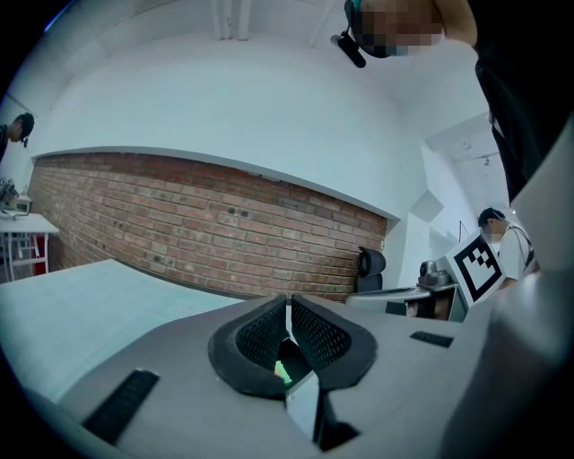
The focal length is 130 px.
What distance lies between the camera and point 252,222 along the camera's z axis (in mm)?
712

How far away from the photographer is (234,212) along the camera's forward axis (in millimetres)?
689

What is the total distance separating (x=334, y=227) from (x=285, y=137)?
0.59m

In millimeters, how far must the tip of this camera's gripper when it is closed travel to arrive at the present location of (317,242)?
714

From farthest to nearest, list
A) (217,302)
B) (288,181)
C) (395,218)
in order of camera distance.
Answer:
(395,218)
(288,181)
(217,302)

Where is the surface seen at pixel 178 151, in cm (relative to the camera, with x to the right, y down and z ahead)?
(-54.5, -38.4, 50.9)

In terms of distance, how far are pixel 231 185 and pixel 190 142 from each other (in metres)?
0.31

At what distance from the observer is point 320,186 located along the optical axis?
687mm

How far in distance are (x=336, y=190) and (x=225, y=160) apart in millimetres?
587

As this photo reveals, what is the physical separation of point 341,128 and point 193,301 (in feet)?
4.05

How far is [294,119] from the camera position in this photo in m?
0.64

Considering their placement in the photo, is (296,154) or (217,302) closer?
(217,302)

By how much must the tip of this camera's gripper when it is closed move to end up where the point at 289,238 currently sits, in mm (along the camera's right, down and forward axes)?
(1, -3, 652)

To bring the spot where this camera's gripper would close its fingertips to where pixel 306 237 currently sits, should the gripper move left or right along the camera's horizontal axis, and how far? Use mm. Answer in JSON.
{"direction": "right", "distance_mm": 101}

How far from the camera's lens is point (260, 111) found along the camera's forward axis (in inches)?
23.19

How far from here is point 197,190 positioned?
638mm

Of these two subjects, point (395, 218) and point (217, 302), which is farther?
point (395, 218)

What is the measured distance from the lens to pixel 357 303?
0.14m

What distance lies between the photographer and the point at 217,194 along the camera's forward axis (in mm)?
666

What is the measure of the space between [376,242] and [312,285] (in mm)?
596

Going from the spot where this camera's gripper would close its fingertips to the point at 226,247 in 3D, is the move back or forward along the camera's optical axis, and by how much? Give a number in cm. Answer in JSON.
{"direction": "forward", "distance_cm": 56.5}

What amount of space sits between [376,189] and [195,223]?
1091mm

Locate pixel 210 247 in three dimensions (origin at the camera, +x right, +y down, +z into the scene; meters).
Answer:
(-0.408, 0.099, 0.653)

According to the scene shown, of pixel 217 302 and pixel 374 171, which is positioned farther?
pixel 374 171

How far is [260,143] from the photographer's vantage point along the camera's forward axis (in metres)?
0.59

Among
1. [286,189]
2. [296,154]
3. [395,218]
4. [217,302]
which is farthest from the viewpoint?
[395,218]

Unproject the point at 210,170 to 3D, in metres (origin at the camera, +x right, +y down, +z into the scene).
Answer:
(-0.426, -0.322, 0.653)
